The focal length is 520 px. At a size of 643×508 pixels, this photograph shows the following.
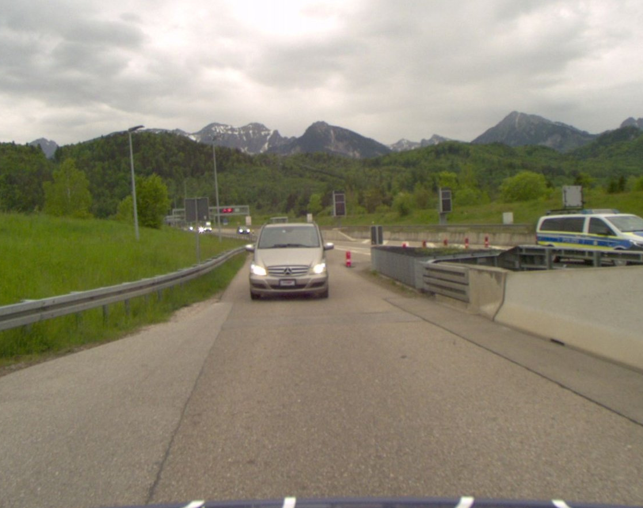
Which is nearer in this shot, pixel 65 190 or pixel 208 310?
pixel 208 310

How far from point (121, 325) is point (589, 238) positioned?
52.7ft

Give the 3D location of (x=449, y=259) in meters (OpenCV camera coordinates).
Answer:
(3.31, 0.13, 13.97)

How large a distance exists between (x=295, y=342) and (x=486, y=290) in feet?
11.7

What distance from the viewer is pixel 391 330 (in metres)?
8.94

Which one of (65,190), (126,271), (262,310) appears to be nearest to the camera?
(262,310)

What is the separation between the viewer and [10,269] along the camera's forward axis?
1164 cm

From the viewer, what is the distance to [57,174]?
57.9 metres

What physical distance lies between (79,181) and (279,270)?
53434 millimetres

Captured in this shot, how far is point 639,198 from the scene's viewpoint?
58039 mm

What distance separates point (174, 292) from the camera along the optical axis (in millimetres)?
13905

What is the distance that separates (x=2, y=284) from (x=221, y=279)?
7.28 meters

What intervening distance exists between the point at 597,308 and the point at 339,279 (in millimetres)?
12284

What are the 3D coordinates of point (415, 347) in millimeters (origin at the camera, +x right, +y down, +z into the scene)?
(1314, 1331, 7659)

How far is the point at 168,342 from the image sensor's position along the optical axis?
8.27m

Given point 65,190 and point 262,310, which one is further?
point 65,190

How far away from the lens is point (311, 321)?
10113mm

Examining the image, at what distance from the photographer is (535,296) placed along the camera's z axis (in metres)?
7.79

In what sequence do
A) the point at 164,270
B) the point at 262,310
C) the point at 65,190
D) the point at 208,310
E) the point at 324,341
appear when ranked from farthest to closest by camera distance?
the point at 65,190 > the point at 164,270 > the point at 208,310 > the point at 262,310 > the point at 324,341

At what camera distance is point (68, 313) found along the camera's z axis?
7.90 m

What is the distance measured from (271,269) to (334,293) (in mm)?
2980

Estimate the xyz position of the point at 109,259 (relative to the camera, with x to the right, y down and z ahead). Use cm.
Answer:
(-683, 17, 1640)

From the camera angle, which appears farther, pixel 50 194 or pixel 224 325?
pixel 50 194
